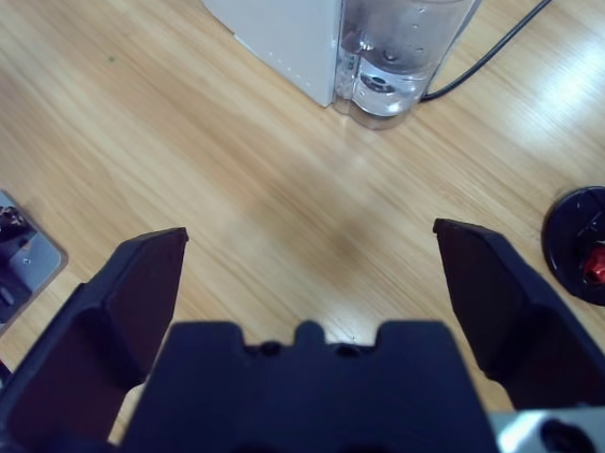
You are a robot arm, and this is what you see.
Q: What is the Euclidean distance between the point at (363, 114) and the point at (408, 270) (m)?
A: 0.151
Q: What's the camera's distance to the point at (258, 94) (m)?
A: 0.331
Q: Which sits further from the lens, the point at (547, 312) or the black stand @ (598, 238)?
A: black stand @ (598, 238)
Q: How far does the black stand @ (598, 238) sit from the point at (524, 146) (m)?
A: 0.105
Q: Guess how far the point at (17, 269) is from the lens. I need it in m.
A: 0.291
Q: How far does the camera sit from the point at (240, 275) (m)?
A: 0.293
Q: distance from camera to the point at (408, 270) (m)?
A: 0.290
